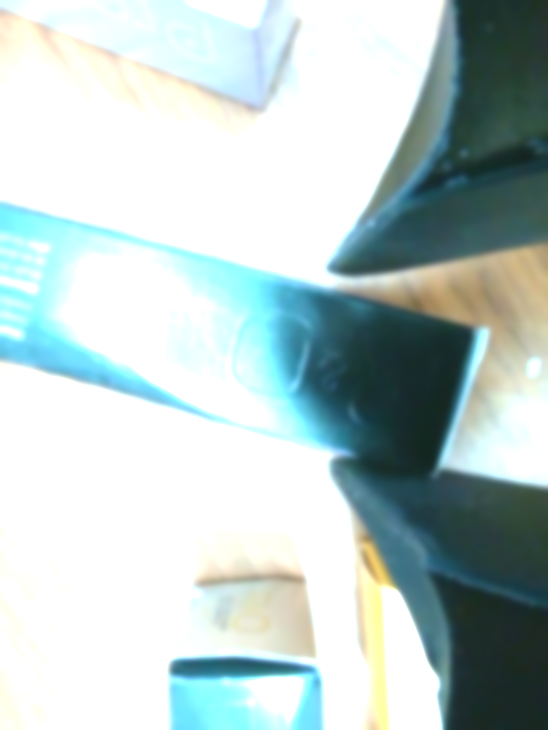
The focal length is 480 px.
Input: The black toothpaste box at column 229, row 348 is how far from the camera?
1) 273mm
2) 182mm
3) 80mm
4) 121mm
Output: 4) 121mm
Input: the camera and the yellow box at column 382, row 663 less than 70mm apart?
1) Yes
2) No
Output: 2) No
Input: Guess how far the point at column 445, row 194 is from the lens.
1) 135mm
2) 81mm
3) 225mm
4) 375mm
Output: 2) 81mm
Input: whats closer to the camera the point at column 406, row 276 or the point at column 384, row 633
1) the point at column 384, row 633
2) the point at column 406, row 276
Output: 1) the point at column 384, row 633
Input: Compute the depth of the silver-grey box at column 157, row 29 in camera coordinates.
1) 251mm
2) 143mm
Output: 2) 143mm
